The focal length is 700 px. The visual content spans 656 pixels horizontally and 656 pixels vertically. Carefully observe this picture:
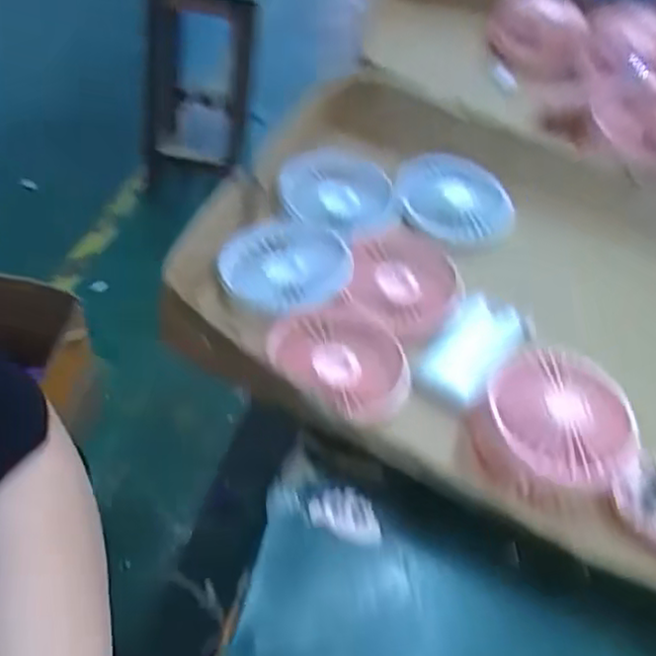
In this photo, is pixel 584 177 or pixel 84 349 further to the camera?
pixel 84 349

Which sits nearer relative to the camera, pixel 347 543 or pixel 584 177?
pixel 347 543

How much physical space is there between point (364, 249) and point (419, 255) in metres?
0.04

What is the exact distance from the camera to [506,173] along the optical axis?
605mm

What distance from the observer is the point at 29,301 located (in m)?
0.98

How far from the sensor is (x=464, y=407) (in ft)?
1.40

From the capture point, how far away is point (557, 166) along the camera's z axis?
23.66 inches

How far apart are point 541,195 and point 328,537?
0.36 metres

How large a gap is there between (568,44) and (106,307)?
0.95 meters

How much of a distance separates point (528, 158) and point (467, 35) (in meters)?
0.24

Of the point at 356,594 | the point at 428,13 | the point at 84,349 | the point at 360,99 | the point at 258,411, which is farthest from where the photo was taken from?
the point at 258,411

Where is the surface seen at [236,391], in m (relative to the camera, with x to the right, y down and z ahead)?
(-0.154, 0.107, 1.165)

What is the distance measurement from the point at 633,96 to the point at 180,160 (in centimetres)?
99.9

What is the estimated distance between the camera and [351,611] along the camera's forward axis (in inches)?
14.06

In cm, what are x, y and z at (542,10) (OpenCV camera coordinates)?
(21.6, -31.9, 75.2)

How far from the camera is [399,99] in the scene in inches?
21.96

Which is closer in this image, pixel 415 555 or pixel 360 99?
pixel 415 555

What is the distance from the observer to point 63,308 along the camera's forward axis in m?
1.00

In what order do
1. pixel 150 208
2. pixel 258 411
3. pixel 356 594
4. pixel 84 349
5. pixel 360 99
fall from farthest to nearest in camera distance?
pixel 150 208
pixel 258 411
pixel 84 349
pixel 360 99
pixel 356 594

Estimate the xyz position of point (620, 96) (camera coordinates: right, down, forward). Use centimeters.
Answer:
(25.1, -19.7, 63.5)

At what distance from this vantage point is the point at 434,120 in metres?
0.57

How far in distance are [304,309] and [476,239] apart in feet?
0.52

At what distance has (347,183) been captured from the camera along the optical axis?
0.56 meters
